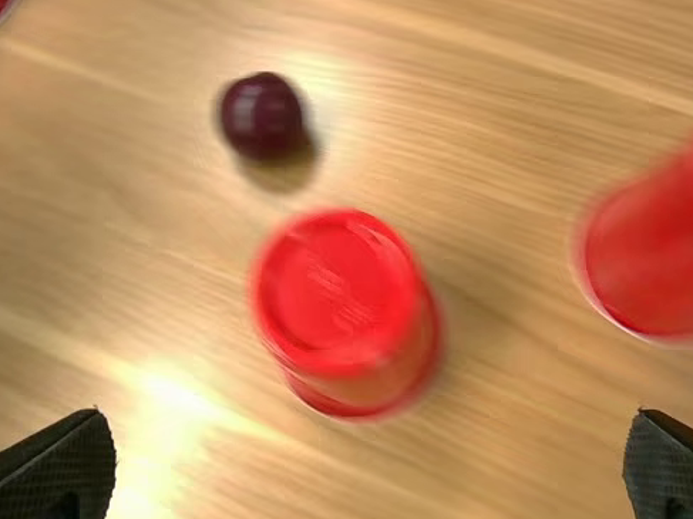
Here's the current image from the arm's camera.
i need the depth for the point at (167, 403)
Give it in inches.
=> approximately 12.2 inches
Say how far the point at (394, 255) is from the ball @ (263, 113). Give it in inches.
=> approximately 5.8 inches
20 inches: is the point at (447, 61) farther than that from the camera? Yes or no?
=> no
farther from camera: the point at (394, 255) than the ball @ (263, 113)? Yes or no?
=> no
the depth at the point at (235, 366), in inches?
=> approximately 12.3 inches
What is the distance between the camera and the point at (124, 61), in inches?
=> approximately 14.8 inches
Please give distance of the point at (447, 61) from the point at (235, 366). Give it in inches.
=> approximately 9.1 inches
